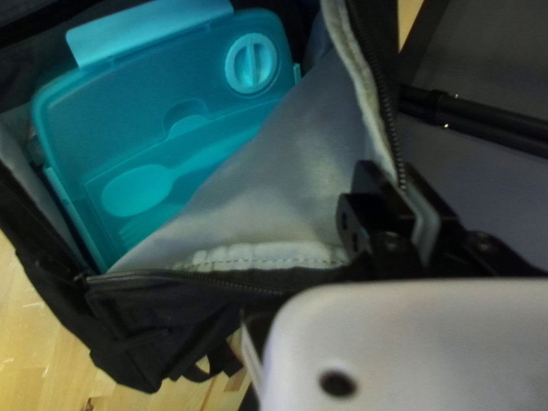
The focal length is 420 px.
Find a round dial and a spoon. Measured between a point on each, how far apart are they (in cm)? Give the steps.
Round dial: at (251, 63), depth ≈ 30.5 cm
Spoon: at (136, 189), depth ≈ 30.8 cm
Offset across the image ≈ 12.3 cm
Depth offset = 30.8 - 30.5 = 0.3 cm
Total distance = √(offset across the image² + depth offset²) = √(12.3² + 0.3²) = 12.3 cm
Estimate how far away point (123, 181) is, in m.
0.30
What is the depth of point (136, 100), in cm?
28.2
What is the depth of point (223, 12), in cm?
28.2
